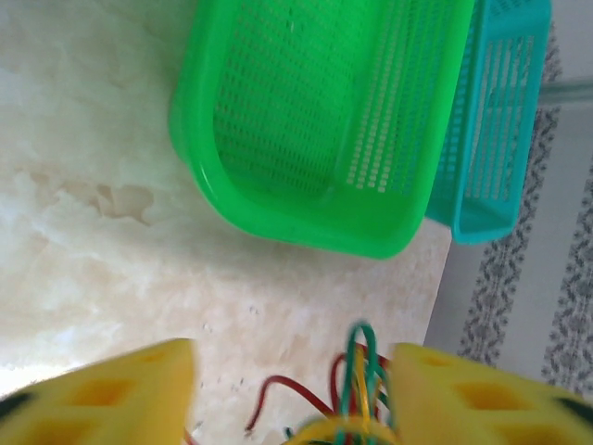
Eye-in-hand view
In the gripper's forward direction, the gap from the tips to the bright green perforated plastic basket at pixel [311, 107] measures 30.1 centimetres.
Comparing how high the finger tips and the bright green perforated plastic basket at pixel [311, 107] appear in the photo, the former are lower.
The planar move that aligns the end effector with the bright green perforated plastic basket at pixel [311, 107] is 1.8 centimetres to the right and 2.0 centimetres up.
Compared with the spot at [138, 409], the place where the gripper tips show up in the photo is higher.
